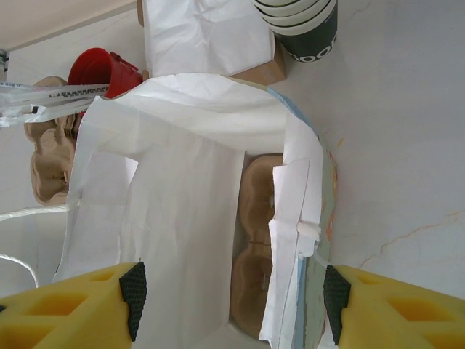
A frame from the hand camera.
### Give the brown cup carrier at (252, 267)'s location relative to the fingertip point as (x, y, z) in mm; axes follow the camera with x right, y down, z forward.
25, 80, 257

